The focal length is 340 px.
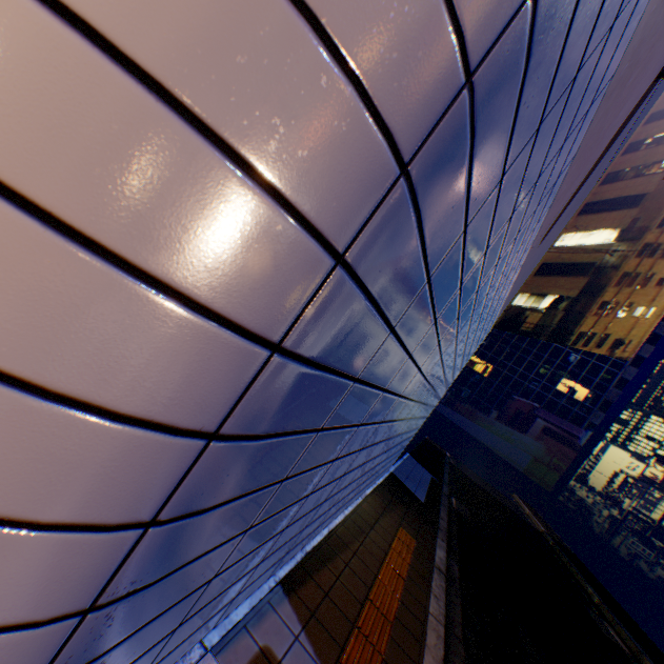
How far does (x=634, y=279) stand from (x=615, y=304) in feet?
6.65

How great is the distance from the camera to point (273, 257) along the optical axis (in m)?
0.73

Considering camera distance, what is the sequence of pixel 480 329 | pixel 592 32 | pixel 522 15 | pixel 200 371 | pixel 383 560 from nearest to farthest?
1. pixel 200 371
2. pixel 522 15
3. pixel 592 32
4. pixel 383 560
5. pixel 480 329

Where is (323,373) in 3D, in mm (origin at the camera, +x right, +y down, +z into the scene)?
(-29, 140, 1151)

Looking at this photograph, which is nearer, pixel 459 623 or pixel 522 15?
pixel 522 15

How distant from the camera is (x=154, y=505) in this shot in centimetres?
84

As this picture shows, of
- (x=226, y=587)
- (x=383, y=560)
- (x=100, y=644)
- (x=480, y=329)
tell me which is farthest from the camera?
(x=480, y=329)

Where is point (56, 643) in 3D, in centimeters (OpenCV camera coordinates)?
(-70, 79, 84)

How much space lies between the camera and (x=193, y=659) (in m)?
2.01

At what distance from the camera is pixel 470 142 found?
3.36 ft

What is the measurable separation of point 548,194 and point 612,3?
1787mm

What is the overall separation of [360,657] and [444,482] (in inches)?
405

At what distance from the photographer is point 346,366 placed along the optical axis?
1306 mm

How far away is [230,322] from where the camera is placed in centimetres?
74

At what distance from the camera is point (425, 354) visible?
2642 mm

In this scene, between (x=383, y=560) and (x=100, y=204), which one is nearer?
(x=100, y=204)

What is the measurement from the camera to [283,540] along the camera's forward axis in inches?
94.4

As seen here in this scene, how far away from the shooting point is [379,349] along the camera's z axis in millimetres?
1533

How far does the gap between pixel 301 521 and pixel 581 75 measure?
3.12 metres

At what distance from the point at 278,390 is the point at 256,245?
0.44 metres

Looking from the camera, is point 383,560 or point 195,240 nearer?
point 195,240

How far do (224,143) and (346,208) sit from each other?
30 centimetres

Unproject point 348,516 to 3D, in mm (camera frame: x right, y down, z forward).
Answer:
(247, 2720, 4961)
